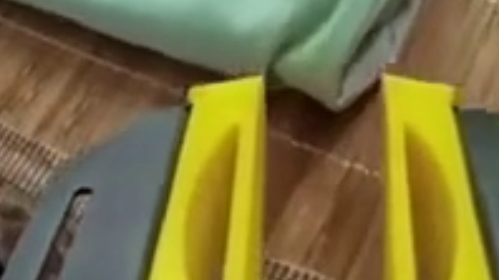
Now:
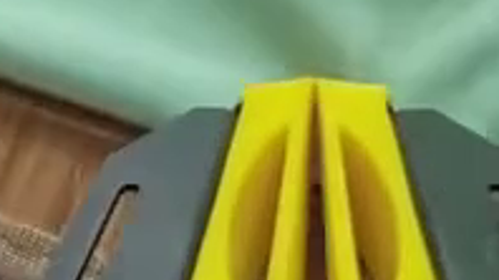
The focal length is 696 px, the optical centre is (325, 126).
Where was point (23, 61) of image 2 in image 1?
out of view
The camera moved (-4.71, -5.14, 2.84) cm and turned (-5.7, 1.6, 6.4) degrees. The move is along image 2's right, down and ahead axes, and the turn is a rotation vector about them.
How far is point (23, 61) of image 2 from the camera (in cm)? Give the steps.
Match in image 1: out of view, so can't triangulate
Estimated depth ≈ 23.9 cm
